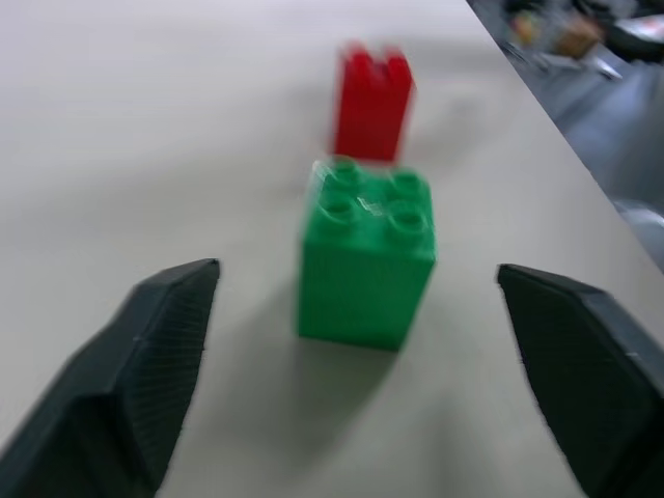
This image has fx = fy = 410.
[INFO] depth at the spot at 346,326 (inches): 5
[INFO] the spot at 551,130 distance from viewpoint (inches): 10
[INFO] the spot at 389,70 z-depth (inches): 7
[INFO] the spot at 537,117 depth (from camera) (inches): 11
[INFO] range to the spot at 120,320 (inches): 3
[INFO] lens-to-spot at 400,378 distance (inches): 5
[INFO] Distance (the spot at 551,130, the spot at 323,178) (inches): 8
